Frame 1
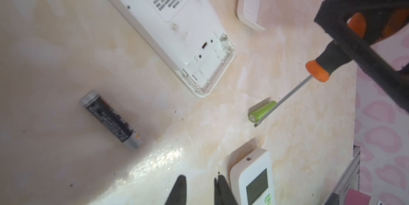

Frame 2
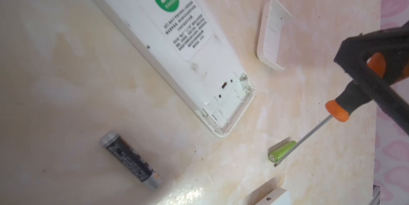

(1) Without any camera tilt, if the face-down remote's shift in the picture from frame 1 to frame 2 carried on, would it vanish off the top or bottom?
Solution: bottom
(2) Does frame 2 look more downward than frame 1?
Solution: no
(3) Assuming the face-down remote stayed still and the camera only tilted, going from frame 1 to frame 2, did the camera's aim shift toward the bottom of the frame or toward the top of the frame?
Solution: toward the top of the frame
